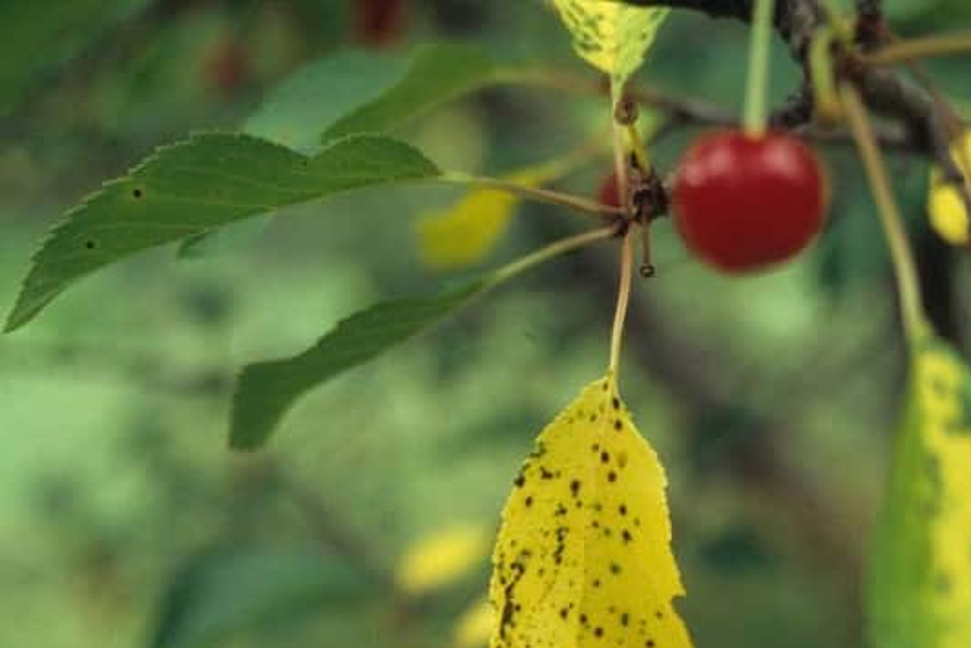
Tell me how far into the scene the green leaf at column 333, row 360 sits, measured from the camera.
Answer: Approximately 27.3 cm.
Roughly how far is point column 163, row 174 from the red cherry at column 749, row 199 in the actual scene?
Answer: My estimate is 6.7 cm.
Find the distance between the red cherry at column 749, row 199 and the camera.
Answer: Close to 26.7 cm.
Do you think point column 296, row 92 or point column 163, row 174 is closer to the camera?
Answer: Looks like point column 163, row 174.
What's the z-distance of point column 8, row 46 from the camera?
Answer: It's about 31.6 cm away.
I want to know how far point column 886, row 623 is from the camera.
Answer: 30.4 cm from the camera.
